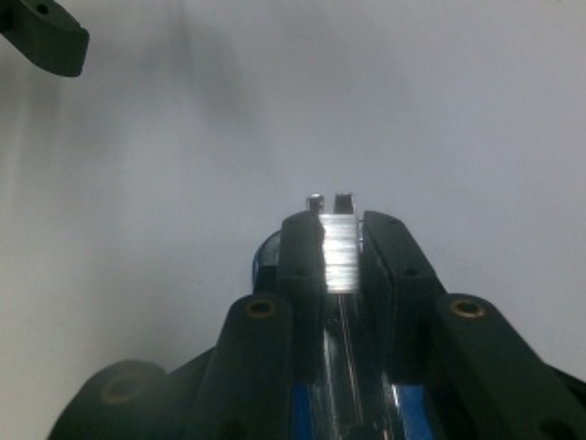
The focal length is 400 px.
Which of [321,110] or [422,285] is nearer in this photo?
[422,285]

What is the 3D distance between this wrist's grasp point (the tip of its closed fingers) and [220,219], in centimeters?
7.3

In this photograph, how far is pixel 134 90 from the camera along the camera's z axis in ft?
0.71

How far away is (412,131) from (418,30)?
0.269 feet

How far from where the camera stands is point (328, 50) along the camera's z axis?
8.92 inches

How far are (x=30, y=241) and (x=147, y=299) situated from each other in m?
0.06

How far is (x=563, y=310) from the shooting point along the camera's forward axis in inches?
5.61

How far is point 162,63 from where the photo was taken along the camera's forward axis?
227 mm

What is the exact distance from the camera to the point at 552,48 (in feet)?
0.72

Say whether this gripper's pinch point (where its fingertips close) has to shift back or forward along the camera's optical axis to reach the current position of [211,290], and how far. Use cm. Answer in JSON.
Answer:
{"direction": "forward", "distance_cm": 4.2}

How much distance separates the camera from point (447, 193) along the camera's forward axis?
17.2 centimetres

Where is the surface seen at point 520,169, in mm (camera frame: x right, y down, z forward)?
(103, -23, 176)

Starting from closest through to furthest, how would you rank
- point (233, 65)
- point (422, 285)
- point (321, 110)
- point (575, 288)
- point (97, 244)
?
point (422, 285) → point (575, 288) → point (97, 244) → point (321, 110) → point (233, 65)

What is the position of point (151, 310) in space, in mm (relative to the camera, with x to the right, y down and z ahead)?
(-53, 34, 151)

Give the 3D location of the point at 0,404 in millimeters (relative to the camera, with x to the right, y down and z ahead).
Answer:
(-99, 62, 137)

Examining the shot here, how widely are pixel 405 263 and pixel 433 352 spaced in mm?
17

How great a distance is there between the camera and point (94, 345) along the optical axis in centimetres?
14.5

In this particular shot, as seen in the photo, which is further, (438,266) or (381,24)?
(381,24)

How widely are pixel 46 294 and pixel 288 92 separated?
144 millimetres

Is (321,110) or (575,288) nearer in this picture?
(575,288)

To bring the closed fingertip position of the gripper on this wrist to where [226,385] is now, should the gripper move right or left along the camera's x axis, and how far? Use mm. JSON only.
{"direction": "left", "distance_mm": 21}

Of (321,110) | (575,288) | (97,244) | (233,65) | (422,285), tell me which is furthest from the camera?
(233,65)

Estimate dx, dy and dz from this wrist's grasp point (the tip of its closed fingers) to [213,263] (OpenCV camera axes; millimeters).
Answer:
(-44, 11, 48)

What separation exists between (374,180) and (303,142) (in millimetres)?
40

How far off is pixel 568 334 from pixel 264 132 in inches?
5.94

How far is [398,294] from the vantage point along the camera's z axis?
73 millimetres

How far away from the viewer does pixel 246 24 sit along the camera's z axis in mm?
243
